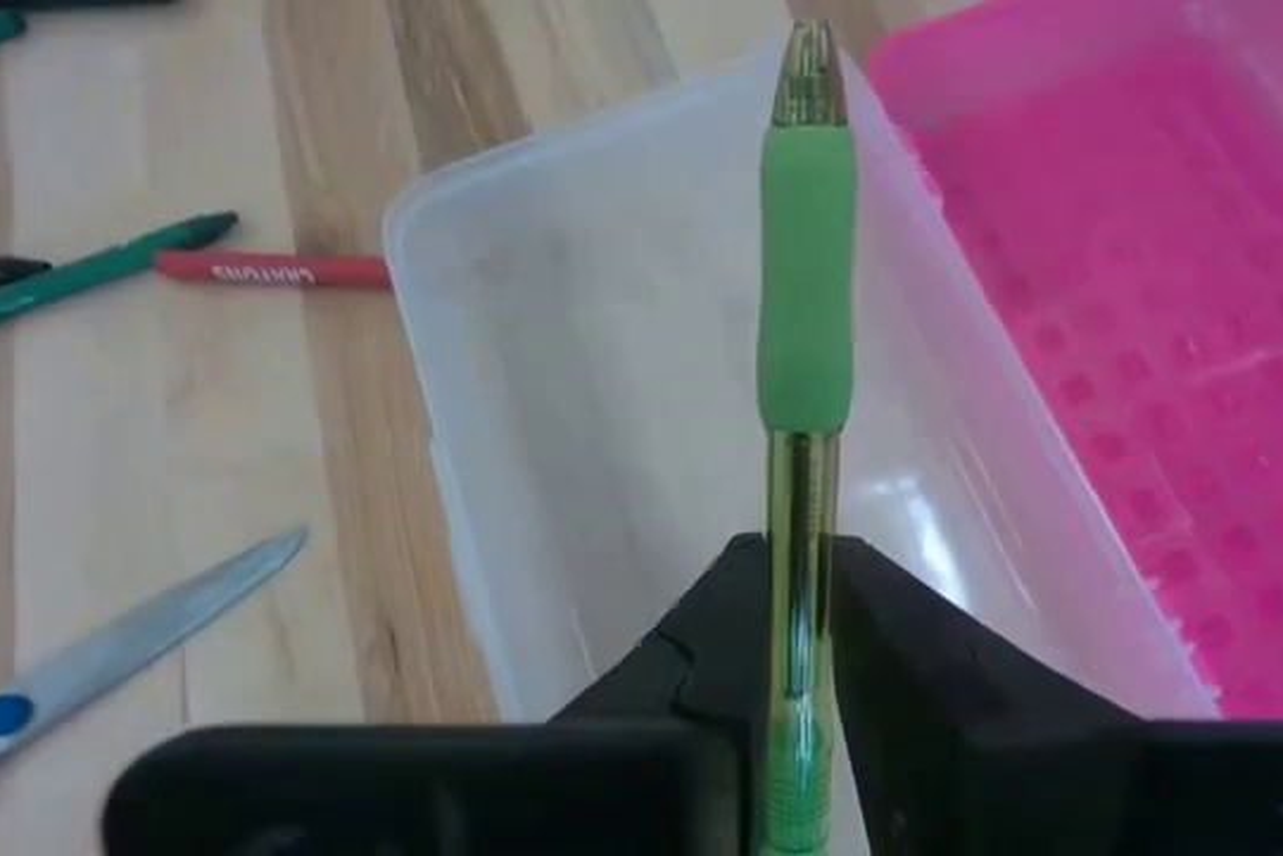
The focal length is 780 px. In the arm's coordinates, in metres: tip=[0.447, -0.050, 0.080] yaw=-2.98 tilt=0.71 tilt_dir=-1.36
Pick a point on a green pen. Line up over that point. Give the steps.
Green pen: at (799, 265)
Going straight down, the gripper lands at: (795, 567)
Gap right in the picture ≈ 0.000 m
Gap up in the picture ≈ 0.029 m
Picture right, in the arm's axes = (cos(yaw), sin(yaw)) = (cos(-2.98), sin(-2.98)) = (-0.987, -0.161)
Picture up, in the arm's axes = (-sin(yaw), cos(yaw)) = (0.161, -0.987)
Move = gap right × picture right + gap up × picture up = 0.000 × (-0.987, -0.161) + 0.029 × (0.161, -0.987) = (0.005, -0.029) m
New position = tip + move = (0.447, -0.050) + (0.005, -0.029) = (0.452, -0.079) m
Length of the move = √(0.005² + (-0.029)²) = 0.029 m
Lined up already (within 0.02 m)? 0.029 ≥ 0.02, so no
